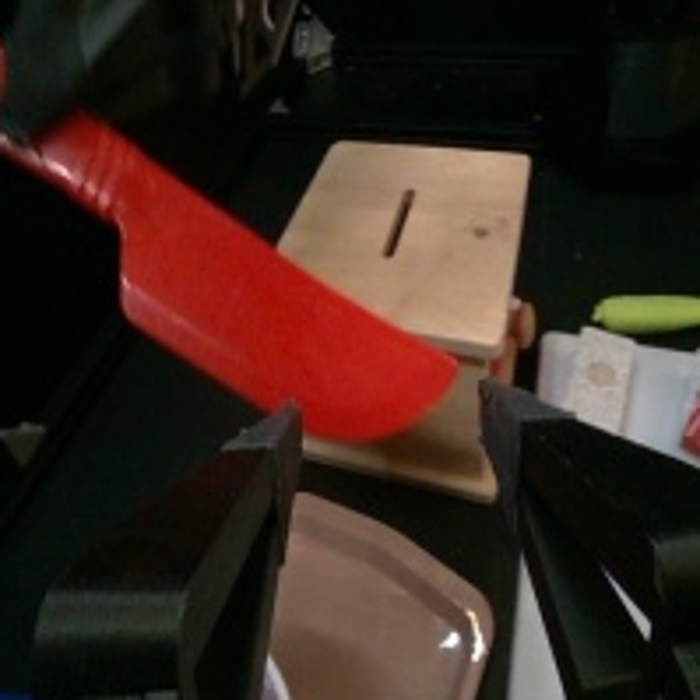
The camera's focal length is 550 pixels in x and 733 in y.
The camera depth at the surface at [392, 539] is 12.9 inches.
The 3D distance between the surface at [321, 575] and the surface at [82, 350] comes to 10.2 inches.
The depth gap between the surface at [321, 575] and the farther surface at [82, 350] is 5.0 inches.
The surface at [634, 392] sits 14.6 inches from the camera.
